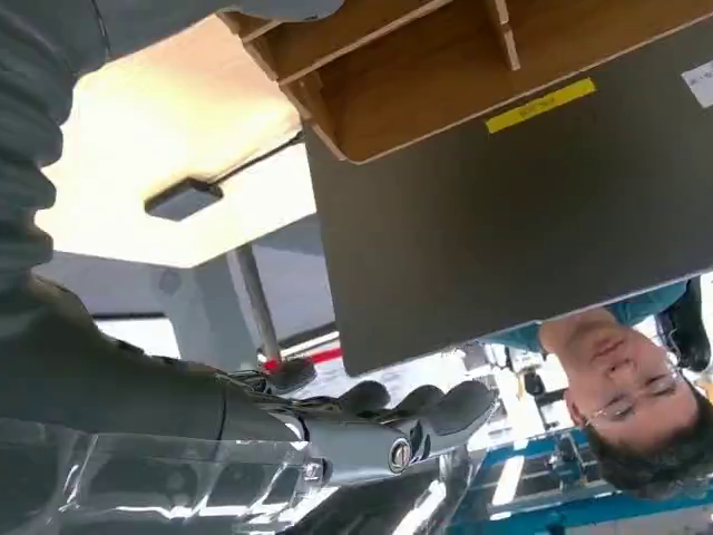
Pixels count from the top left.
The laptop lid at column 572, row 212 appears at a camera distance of 294 mm.
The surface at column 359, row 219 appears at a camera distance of 359 mm.
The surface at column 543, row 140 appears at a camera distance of 318 mm.
